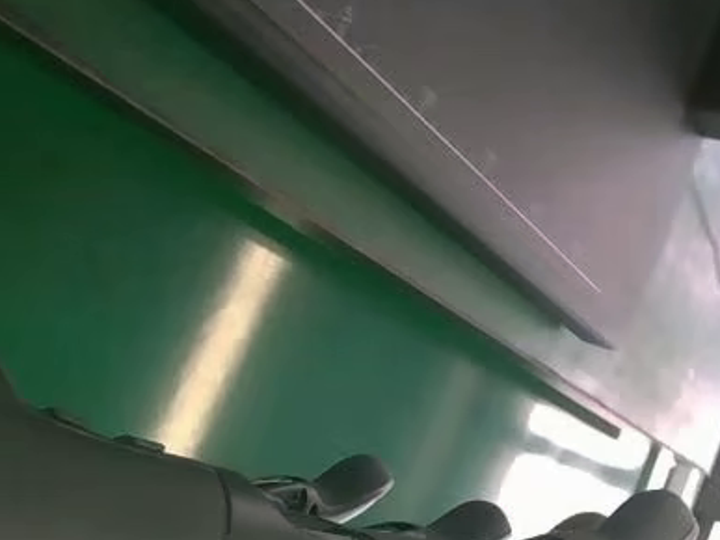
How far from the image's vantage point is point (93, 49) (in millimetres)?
260

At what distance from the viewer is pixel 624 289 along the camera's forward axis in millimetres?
463

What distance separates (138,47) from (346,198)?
0.349 feet

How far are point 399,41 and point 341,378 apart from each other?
6.07 inches

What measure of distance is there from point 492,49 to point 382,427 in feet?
0.61

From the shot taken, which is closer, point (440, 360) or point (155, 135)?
point (155, 135)

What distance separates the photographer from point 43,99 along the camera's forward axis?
0.26 meters

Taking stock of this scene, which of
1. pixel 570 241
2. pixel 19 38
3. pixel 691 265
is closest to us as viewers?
pixel 19 38

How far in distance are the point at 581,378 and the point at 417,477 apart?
154 mm

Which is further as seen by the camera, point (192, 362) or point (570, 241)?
point (570, 241)

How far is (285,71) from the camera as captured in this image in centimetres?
27.6

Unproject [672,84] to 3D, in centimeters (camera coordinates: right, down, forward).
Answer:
(18.2, -10.8, 45.2)

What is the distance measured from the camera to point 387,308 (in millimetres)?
384

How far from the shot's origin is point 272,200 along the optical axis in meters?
0.32

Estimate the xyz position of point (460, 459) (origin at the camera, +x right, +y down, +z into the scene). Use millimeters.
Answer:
(59, 109, 455)

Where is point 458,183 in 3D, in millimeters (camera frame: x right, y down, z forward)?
(43, -36, 339)

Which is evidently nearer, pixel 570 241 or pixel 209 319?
pixel 209 319

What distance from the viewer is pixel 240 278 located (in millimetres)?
322

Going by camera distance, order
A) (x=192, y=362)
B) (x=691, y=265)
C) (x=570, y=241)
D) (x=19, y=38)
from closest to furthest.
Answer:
(x=19, y=38) → (x=192, y=362) → (x=570, y=241) → (x=691, y=265)

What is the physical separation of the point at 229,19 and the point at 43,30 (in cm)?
5.2

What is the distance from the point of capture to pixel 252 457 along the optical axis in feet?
1.13

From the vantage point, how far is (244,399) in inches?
13.20

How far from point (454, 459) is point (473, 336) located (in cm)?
7.4
